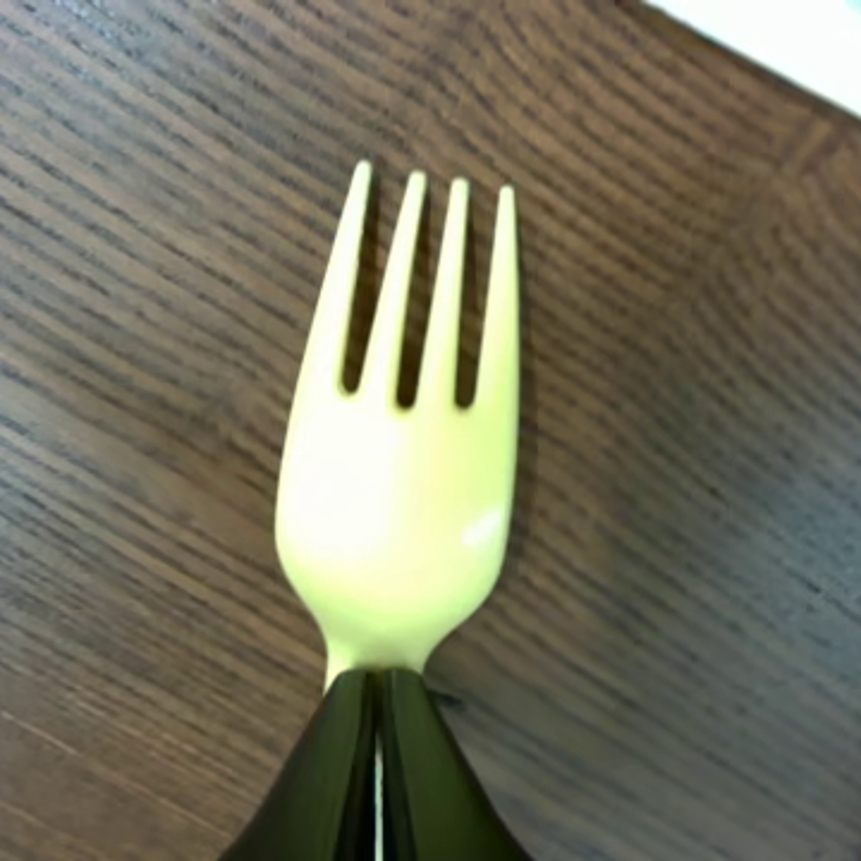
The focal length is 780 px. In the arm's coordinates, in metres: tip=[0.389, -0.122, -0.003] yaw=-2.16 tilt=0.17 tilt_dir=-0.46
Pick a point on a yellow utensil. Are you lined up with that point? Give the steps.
Yellow utensil: pixel (393, 517)
Going straight down, the gripper lands at: (382, 660)
Offset right in the image ≈ 0.001 m
Offset up in the image ≈ 0.025 m
Image right, in the arm's axes = (cos(yaw), sin(yaw)) = (cos(-2.16), sin(-2.16)) = (-0.556, -0.831)
Image up, in the arm's axes = (-sin(yaw), cos(yaw)) = (0.831, -0.556)
Move = offset right · image right + offset up · image up = 0.001 · (-0.556, -0.831) + 0.025 · (0.831, -0.556) = (0.020, -0.015) m
Target = tip + move = (0.389, -0.122) + (0.020, -0.015) = (0.409, -0.137) m
Length of the move = √(0.020² + (-0.015)²) = 0.025 m
Lined up (within 0.02 m)? 0.025 ≥ 0.02, so no
